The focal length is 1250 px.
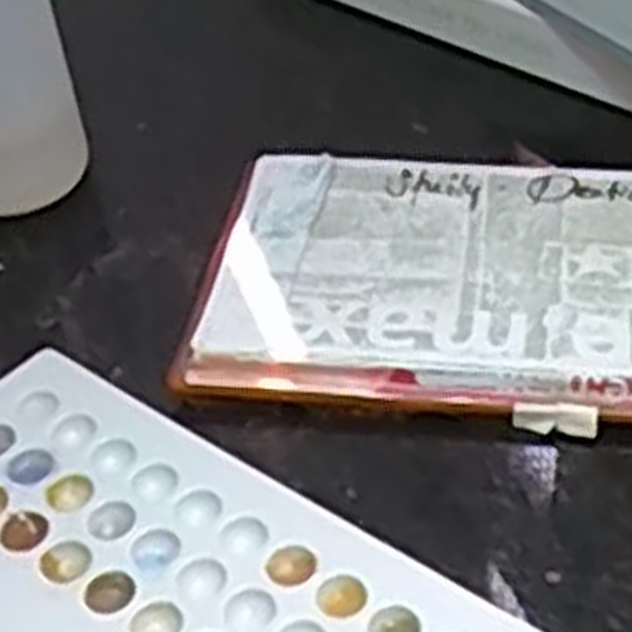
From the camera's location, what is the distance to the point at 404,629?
257 mm

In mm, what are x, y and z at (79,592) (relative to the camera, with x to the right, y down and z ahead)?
(-50, 58, 272)

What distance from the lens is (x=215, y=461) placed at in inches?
11.51

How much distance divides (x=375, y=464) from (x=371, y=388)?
0.019 metres

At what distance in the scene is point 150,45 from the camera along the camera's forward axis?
1.500ft

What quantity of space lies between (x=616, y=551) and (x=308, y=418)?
83mm

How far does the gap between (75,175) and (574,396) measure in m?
0.178

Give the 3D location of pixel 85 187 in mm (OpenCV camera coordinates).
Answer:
(-71, -40, 394)

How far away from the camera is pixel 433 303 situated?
323 mm

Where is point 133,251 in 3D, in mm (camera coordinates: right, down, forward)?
(-53, -19, 372)

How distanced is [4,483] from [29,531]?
1.7cm

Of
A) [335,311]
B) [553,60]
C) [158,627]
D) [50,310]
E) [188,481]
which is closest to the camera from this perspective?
[158,627]

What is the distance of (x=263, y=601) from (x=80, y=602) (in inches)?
1.53

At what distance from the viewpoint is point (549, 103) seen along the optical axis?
41.3cm

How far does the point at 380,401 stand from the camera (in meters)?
0.311

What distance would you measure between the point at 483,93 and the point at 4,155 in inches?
6.19

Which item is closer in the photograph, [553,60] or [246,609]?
[246,609]

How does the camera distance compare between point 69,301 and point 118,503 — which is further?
point 69,301

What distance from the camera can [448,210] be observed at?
0.350 m

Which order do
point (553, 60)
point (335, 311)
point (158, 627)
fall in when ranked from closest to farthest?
point (158, 627) → point (335, 311) → point (553, 60)

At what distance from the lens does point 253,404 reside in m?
0.319

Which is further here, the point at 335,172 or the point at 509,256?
the point at 335,172

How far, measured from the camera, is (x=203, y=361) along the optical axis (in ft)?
1.043
